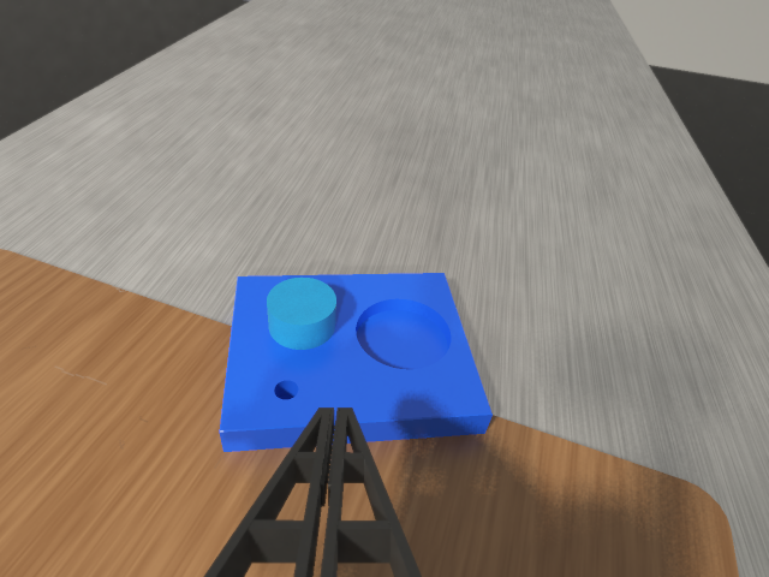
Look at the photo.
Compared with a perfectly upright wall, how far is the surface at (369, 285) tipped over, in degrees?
90

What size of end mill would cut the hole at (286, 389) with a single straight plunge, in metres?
0.01

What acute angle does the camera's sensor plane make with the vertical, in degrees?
42

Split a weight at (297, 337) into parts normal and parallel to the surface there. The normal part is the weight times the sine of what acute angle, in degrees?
0

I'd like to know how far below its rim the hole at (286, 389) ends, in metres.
0.01

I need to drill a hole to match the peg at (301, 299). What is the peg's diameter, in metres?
0.03

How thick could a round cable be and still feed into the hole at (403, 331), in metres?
0.04

